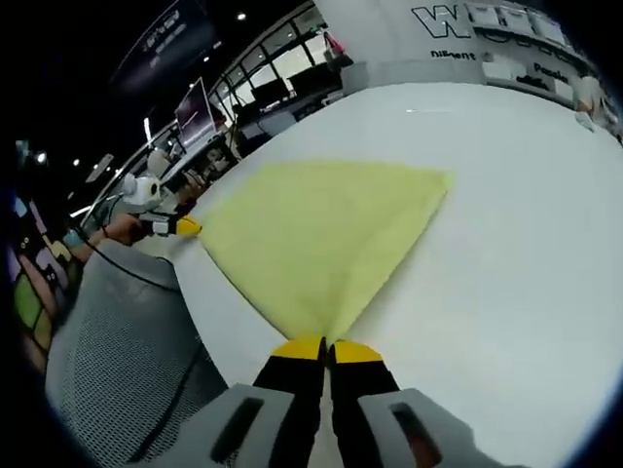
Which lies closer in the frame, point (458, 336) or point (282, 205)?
point (458, 336)

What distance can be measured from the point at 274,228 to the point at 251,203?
0.369ft

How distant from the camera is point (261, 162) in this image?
0.48 metres

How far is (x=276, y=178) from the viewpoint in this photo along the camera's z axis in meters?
0.35

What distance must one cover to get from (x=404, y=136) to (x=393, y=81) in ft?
3.09

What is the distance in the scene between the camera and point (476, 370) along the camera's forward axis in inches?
3.03

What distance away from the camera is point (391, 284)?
139 millimetres

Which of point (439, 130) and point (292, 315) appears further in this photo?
point (439, 130)

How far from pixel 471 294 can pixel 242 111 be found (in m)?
3.21

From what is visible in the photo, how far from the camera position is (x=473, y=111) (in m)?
0.29

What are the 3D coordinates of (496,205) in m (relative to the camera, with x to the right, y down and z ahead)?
(0.165, -0.036, 0.140)

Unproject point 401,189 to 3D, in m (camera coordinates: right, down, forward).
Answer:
(0.083, -0.057, 0.201)

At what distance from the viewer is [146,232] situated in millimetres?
284

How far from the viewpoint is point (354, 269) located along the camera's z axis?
0.15 metres

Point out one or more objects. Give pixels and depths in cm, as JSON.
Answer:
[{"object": "garment", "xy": [321, 234], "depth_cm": 19.5}]

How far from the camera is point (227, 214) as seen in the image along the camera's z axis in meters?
0.33

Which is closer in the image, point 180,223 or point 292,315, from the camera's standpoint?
point 292,315

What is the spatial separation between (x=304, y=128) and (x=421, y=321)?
25.56 inches
